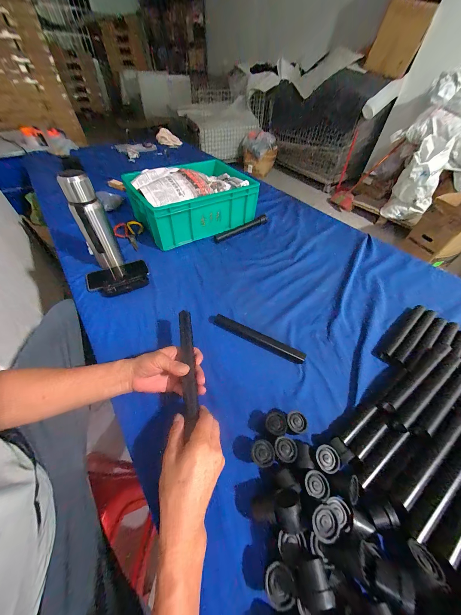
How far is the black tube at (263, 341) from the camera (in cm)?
49.3
